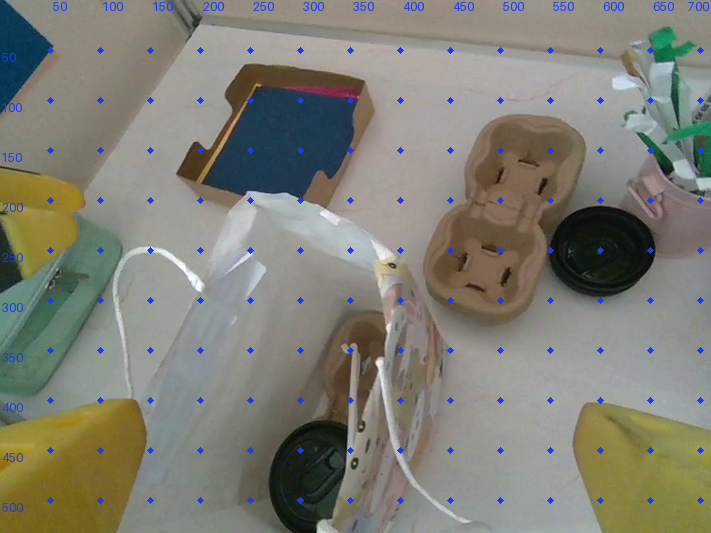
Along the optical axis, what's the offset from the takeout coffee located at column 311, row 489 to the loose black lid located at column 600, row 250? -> Compared with the takeout coffee located at column 311, row 489, the loose black lid located at column 600, row 250 is farther from the lens by 9.8 cm.
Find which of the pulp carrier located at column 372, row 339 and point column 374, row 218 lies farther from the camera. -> As for the pulp carrier located at column 372, row 339 and point column 374, row 218, the farther away is point column 374, row 218.
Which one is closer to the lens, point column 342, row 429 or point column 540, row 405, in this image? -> Measured from the camera, the closer of point column 342, row 429 and point column 540, row 405 is point column 342, row 429.
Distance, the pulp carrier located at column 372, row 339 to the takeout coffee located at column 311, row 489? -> The segment joining the pulp carrier located at column 372, row 339 and the takeout coffee located at column 311, row 489 has a length of 16.6 cm.
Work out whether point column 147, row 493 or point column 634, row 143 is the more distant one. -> When point column 147, row 493 and point column 634, row 143 are compared by camera distance, the farther is point column 634, row 143.
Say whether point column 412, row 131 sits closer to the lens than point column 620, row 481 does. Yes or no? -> no
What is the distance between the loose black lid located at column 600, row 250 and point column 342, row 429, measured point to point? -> The direct distance between the loose black lid located at column 600, row 250 and point column 342, row 429 works out to 31.1 cm.
